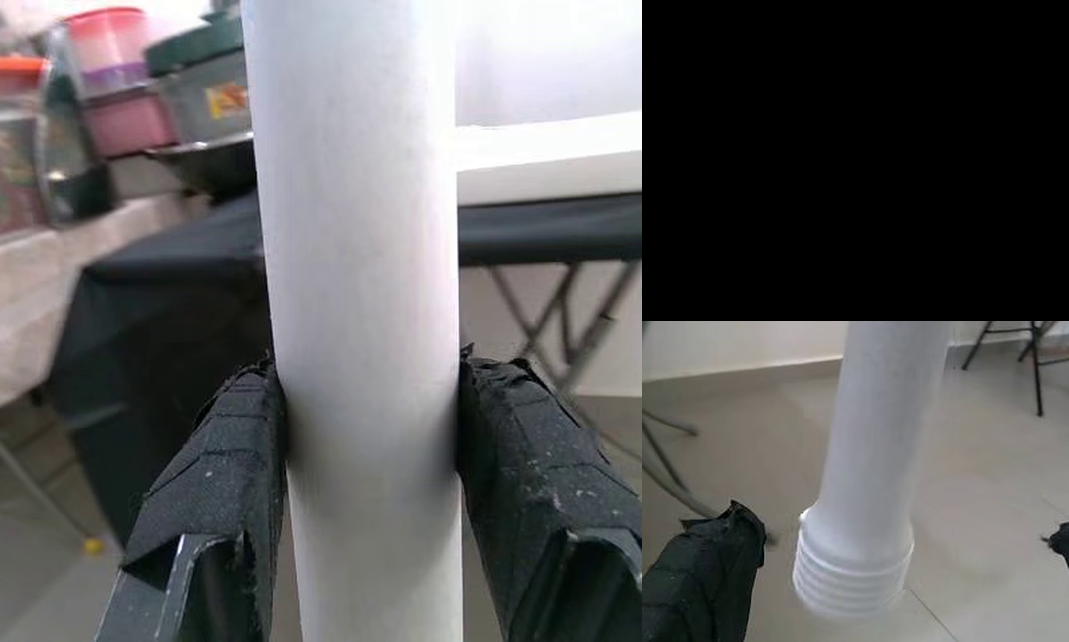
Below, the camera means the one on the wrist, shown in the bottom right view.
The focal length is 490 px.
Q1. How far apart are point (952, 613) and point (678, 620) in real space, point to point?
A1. about 96.5 centimetres

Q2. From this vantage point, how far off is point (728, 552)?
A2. about 8.4 centimetres

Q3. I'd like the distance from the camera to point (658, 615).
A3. about 6.5 centimetres

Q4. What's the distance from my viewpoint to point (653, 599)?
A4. about 6.7 centimetres

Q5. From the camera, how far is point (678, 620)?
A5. about 6.6 centimetres

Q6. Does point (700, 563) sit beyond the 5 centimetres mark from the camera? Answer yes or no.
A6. yes

